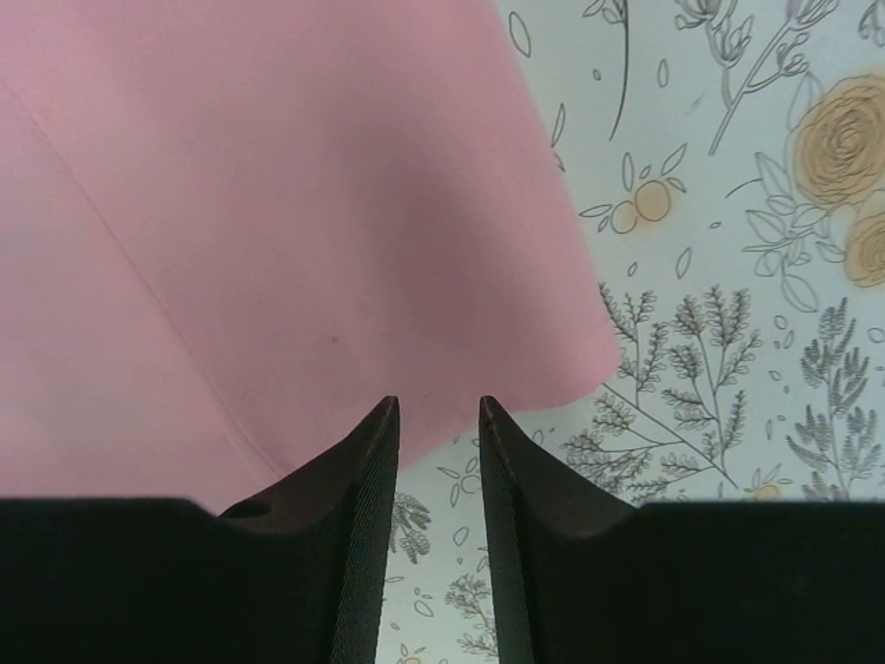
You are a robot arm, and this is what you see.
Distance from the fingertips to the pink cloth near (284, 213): 0.069 meters.
